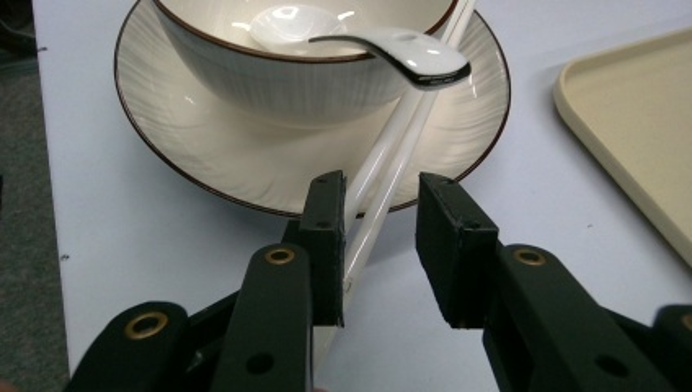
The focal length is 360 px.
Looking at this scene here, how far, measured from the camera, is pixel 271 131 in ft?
0.559

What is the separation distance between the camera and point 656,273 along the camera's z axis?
0.166m

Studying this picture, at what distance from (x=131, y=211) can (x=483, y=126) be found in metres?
0.161

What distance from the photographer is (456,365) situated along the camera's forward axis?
0.454ft

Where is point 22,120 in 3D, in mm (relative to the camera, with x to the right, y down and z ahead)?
(-866, -203, 939)

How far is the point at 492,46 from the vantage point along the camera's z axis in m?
0.184

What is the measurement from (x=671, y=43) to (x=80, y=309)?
37.5 centimetres

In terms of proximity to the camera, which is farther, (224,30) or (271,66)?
(224,30)

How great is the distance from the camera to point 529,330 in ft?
0.184

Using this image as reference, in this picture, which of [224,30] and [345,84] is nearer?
[345,84]

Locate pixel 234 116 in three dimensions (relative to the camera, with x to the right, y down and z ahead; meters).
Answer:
(-0.054, -0.038, 0.171)

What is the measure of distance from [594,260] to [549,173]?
4.8 cm

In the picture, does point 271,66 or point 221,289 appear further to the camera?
point 221,289

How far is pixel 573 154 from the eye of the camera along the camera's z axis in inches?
7.68

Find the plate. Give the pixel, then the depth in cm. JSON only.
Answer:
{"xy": [245, 160], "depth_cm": 15.8}

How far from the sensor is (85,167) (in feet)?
0.521

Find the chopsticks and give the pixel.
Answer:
[394,177]

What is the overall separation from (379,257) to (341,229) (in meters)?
0.077

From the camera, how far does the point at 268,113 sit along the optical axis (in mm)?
126
